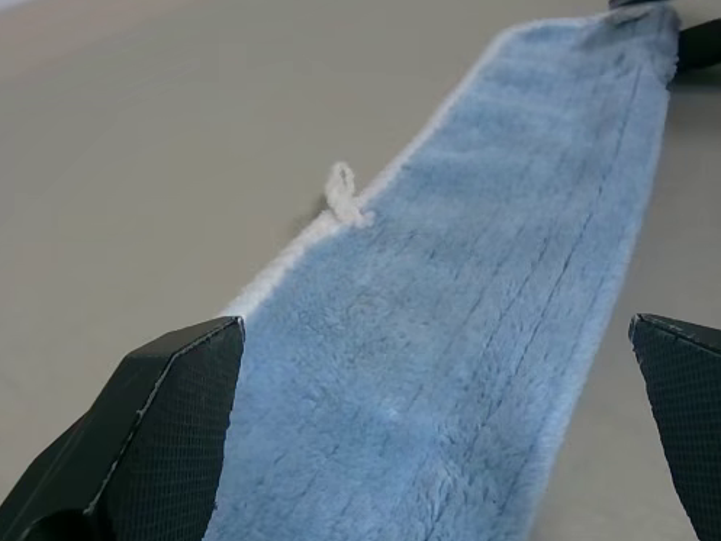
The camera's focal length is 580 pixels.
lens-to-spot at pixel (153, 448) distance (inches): 3
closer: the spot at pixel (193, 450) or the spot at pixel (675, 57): spot at pixel (193, 450)
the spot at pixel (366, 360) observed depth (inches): 6
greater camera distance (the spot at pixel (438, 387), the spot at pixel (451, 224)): spot at pixel (451, 224)
